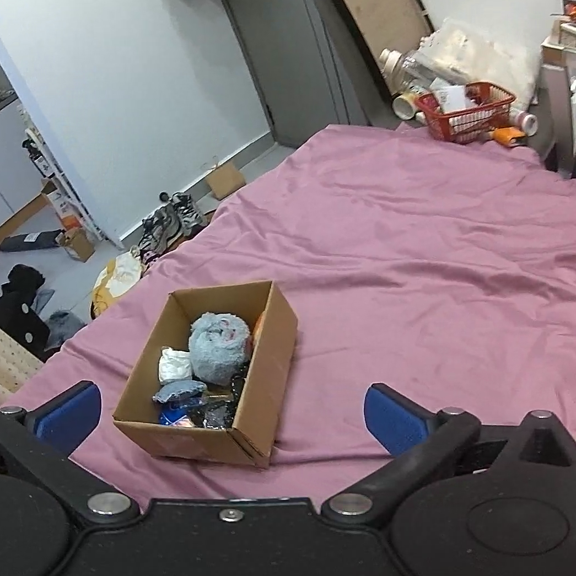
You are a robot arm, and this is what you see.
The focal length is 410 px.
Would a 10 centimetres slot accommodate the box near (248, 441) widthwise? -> no
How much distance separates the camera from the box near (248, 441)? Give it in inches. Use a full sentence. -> The box near (248, 441) sits 14.2 inches from the camera.
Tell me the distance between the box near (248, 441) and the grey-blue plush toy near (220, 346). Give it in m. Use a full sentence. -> A string stretched from the box near (248, 441) to the grey-blue plush toy near (220, 346) would measure 0.127 metres.
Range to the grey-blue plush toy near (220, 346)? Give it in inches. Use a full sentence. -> Looking through the camera, the grey-blue plush toy near (220, 346) is about 18.1 inches away.
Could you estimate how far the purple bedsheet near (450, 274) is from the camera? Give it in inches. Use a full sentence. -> From where the picture was taken, the purple bedsheet near (450, 274) is about 18.3 inches away.
